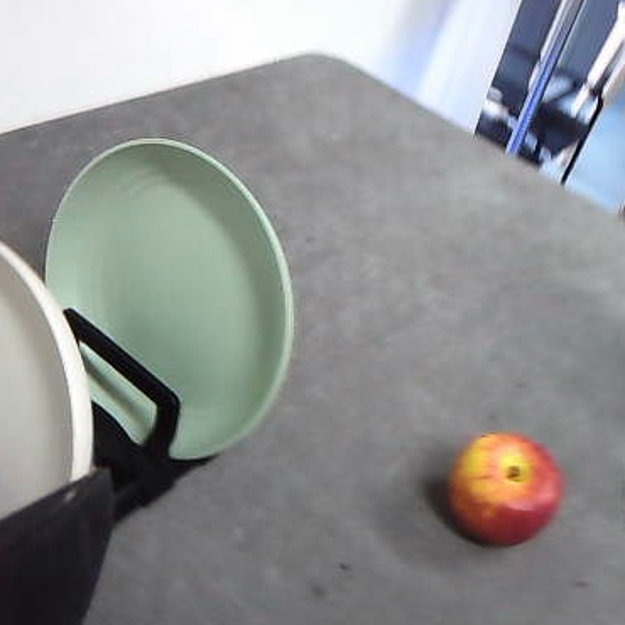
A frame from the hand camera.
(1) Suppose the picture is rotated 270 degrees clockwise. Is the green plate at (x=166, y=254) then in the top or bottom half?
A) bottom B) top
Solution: A) bottom
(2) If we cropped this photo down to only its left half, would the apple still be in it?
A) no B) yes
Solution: A) no
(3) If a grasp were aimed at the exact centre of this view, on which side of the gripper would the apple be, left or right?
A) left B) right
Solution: B) right
